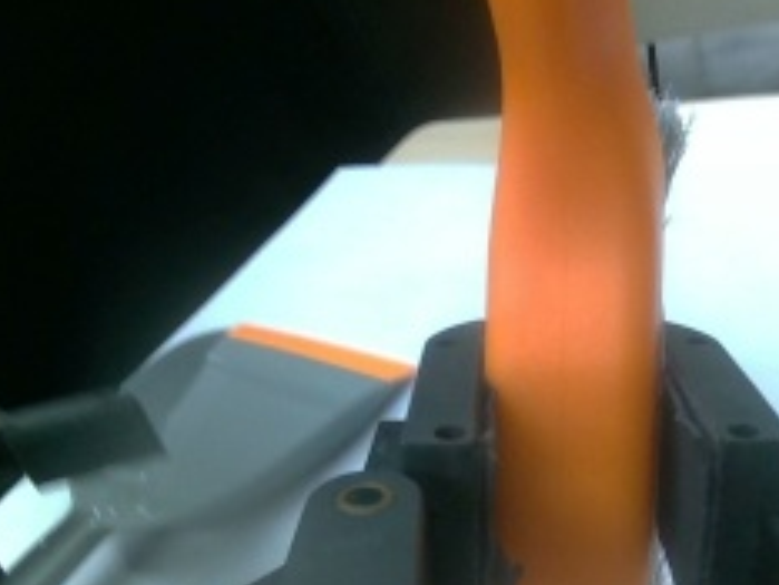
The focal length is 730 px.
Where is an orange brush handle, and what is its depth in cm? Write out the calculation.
Location: (573, 282)
Endpoints: (486, 338), (656, 335)
Apparent size = √((656 − 486)² + (338 − 335)²) = 170 px
True size ≈ 2.1 cm
Distance = focal length × true size ÷ apparent size = 730 × 2.1 ÷ 170 = 9.0 cm
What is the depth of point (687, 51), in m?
2.01
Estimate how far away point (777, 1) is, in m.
1.36
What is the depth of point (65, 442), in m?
0.21
